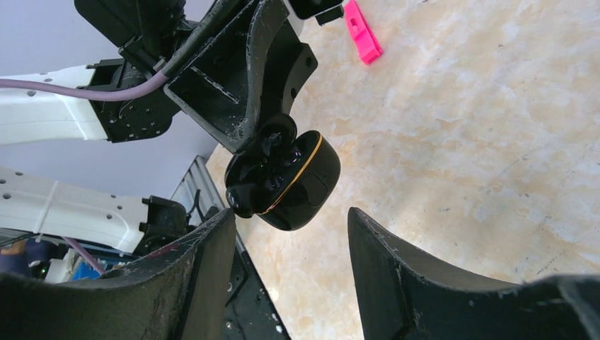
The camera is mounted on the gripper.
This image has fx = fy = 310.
[request] As seen in the photo, which lies farther from the camera: point (x=393, y=295) or point (x=117, y=183)?
[reply] I think point (x=117, y=183).
[request] What's the straight distance from point (x=117, y=183) over to point (x=27, y=205)?
[reply] Straight line: 38.4 centimetres.
[request] Straight-line distance, point (x=414, y=168) to point (x=44, y=172)?
[reply] 71.4 centimetres or so.
